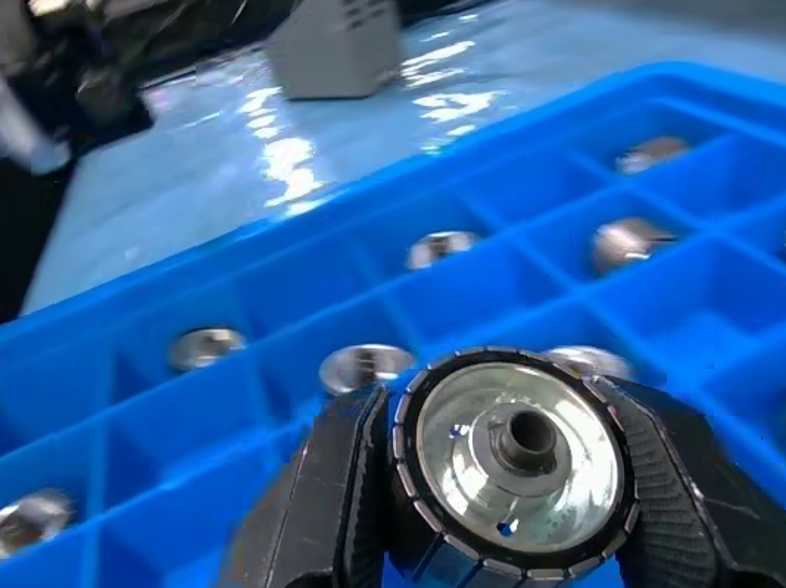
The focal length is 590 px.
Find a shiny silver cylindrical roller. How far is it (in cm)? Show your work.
Location: (626, 241)
Opposite edges: (593, 253), (661, 229)
Span in pixels = √((661 - 593)² + (253 - 229)²) = 72 px
True span ≈ 2.5 cm
Distance = focal length × true span / span in pixels = 590 × 2.5 / 72 = 20.5 cm
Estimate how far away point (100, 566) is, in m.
0.16
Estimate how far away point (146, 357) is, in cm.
22.8
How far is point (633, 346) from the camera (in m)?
0.17
